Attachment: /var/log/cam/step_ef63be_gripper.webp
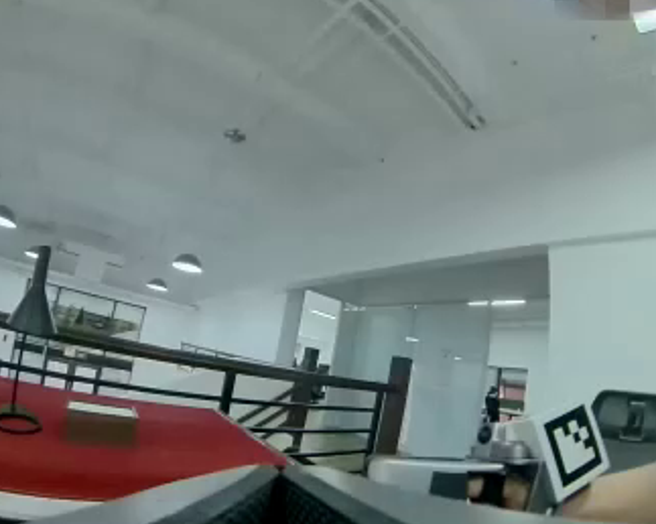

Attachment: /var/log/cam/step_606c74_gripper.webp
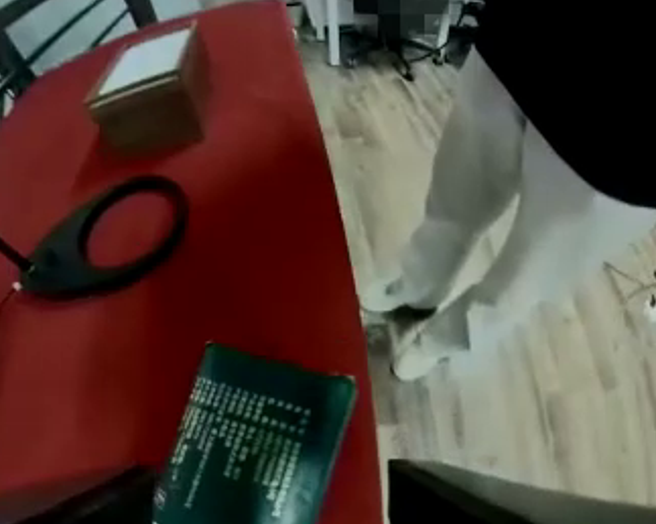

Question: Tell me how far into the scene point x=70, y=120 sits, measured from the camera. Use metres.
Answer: 0.46 m

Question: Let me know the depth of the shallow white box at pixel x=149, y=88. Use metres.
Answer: 0.30 m

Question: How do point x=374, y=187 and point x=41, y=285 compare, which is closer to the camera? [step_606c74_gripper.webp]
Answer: point x=41, y=285

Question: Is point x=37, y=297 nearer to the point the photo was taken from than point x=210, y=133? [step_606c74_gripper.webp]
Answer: yep

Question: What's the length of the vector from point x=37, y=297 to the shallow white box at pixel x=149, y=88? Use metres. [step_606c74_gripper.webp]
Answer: 0.27 m

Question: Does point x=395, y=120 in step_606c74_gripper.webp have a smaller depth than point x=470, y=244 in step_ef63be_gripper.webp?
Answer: yep

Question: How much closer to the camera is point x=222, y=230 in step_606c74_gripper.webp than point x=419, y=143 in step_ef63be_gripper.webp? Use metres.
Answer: 3.10 m

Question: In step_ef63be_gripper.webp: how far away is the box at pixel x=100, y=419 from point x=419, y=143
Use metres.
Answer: 3.67 m

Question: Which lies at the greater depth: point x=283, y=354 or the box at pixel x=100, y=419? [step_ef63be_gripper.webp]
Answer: point x=283, y=354

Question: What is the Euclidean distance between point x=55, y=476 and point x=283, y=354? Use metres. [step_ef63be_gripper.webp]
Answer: 4.46 m

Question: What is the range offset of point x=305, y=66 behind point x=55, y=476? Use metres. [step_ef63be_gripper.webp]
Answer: 2.35 m

